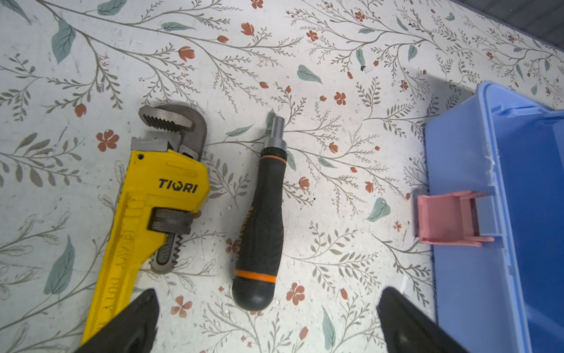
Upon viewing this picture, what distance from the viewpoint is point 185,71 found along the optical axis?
209mm

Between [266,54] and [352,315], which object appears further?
[266,54]

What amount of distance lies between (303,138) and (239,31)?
0.13 metres

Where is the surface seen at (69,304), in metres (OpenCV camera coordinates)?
(-0.144, 0.080, 0.145)

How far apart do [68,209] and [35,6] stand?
0.548ft

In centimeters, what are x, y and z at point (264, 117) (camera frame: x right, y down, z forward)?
(-1.8, -5.6, 22.7)

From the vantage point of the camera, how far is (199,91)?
0.687 ft

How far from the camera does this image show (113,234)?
0.15 m

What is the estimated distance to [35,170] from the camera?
153mm

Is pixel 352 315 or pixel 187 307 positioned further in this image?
pixel 352 315

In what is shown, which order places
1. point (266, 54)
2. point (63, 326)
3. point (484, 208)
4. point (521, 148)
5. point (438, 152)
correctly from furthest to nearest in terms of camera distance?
point (521, 148)
point (438, 152)
point (266, 54)
point (484, 208)
point (63, 326)

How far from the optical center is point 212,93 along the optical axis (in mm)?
214

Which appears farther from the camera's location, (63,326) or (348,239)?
(348,239)

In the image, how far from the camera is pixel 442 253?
23.8cm

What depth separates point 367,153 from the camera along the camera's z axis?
26.1 cm

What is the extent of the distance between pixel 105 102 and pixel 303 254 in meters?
0.21

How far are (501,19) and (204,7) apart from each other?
23.49 inches

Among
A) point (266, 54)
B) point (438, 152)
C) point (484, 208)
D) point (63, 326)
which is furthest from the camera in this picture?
point (438, 152)

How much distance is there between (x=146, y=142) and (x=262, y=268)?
0.12 meters

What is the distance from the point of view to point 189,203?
0.16 metres

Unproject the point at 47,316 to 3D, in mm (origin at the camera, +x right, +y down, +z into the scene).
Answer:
(-154, 85, 140)

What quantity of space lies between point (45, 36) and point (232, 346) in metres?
0.28

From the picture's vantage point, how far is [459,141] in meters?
0.25
